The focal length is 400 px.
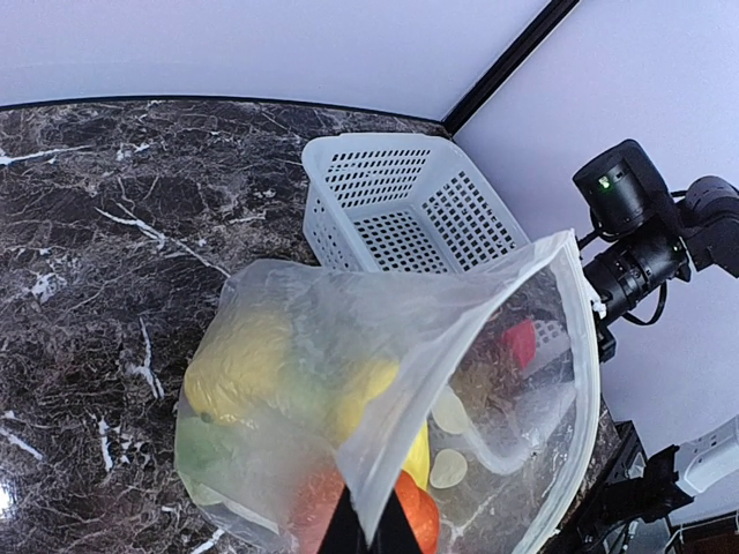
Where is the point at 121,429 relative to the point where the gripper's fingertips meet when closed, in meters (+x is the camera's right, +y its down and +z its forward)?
(-0.183, 0.061, 0.156)

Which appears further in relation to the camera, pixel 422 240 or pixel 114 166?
pixel 422 240

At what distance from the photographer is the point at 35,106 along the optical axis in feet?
1.064

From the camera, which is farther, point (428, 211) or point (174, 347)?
point (428, 211)

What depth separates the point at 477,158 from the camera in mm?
811

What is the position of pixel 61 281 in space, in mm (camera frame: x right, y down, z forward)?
(-255, 2, 273)

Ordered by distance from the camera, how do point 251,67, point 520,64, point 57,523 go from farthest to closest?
point 520,64, point 251,67, point 57,523

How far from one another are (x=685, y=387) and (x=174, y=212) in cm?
83.0

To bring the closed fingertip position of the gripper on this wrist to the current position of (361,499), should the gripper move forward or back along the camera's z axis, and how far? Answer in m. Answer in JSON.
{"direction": "back", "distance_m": 0.020}

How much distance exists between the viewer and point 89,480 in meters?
0.216

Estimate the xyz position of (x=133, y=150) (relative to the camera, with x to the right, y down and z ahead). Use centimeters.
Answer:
(-24.8, -14.0, 37.1)

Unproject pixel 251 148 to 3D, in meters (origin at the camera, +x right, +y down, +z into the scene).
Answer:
(-0.134, -0.161, 0.461)

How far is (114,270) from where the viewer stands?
0.305 meters

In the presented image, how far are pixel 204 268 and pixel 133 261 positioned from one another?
2.72 inches

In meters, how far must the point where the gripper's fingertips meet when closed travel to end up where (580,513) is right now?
0.530

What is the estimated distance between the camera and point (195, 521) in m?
0.242

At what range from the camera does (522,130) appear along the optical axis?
71.7 centimetres

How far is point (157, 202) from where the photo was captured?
35.9 cm

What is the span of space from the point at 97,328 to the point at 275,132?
34.1 centimetres

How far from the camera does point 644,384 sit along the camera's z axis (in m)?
0.589

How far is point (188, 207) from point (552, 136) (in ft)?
2.142

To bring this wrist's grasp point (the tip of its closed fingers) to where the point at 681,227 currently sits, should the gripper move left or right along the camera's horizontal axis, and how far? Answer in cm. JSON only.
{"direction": "right", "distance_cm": 25.9}

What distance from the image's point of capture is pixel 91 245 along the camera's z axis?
30.2cm

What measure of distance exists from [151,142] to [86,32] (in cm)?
16.5

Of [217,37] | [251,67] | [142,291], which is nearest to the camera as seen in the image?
[142,291]

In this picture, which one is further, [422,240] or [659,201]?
[422,240]

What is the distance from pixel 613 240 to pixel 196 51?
0.518 meters
